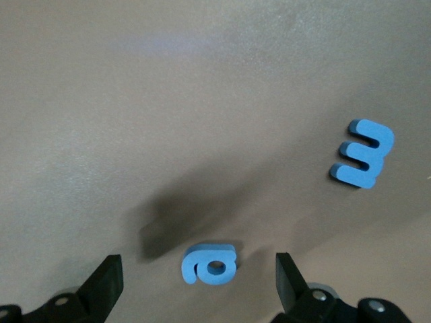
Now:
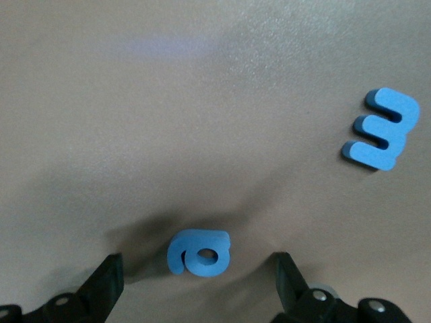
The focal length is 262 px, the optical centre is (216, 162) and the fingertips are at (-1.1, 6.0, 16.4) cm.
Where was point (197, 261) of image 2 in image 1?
[208, 271]
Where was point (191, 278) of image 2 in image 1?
[202, 285]
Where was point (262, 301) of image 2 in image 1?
[264, 302]
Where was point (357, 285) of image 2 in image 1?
[354, 285]
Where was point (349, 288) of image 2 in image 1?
[348, 288]
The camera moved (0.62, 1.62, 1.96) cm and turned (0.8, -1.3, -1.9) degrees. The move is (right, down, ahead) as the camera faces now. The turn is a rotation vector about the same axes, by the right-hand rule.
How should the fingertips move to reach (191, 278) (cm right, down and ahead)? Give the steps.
Same point in image 1: (202, 285)
Lens distortion: small
Without the rotation = (202, 285) rotated by (-0.8, 1.3, 1.9) degrees = (204, 289)
Shift in x = 204 - 191 = 13 px
Pixels from centre = 204 - 216 = -12 px
Depth = (focal length * move right - pixels from centre * move ahead) / shift = (262 * 0.62 - (-12) * 1.96) / 13 = (162.44 - (-23.52)) / 13 = 185.96 / 13 = 14.3 cm
Right of the camera = (x - centre x) * depth / focal length = (191 - 216) * 14.3 / 262 = -1.4 cm
Down from the camera = (y - centre y) * depth / focal length = (278 - 162) * 14.3 / 262 = 6.3 cm
Offset = (right, down, depth) - fingertips = (-1.4, 6.3, 14.3) - (-1.1, 6.0, 16.4) = (-0.3, 0.3, -2.1) cm
Would the fingertips close on that exact spot? yes
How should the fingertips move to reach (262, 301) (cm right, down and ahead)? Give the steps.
Same point in image 1: (264, 302)
Lens distortion: small
Without the rotation = (264, 302) rotated by (-0.8, 1.3, 1.9) degrees = (266, 309)
Shift in y = 309 - 301 = 8 px, too small to triangulate
Estimated depth ≈ 15.0 cm
Right of the camera ≈ 2.7 cm
Down from the camera ≈ 8.1 cm
Offset = (right, down, depth) - fingertips = (2.7, 8.1, 15.0) - (-1.1, 6.0, 16.4) = (3.8, 2.1, -1.4) cm
Would the fingertips close on that exact spot? no
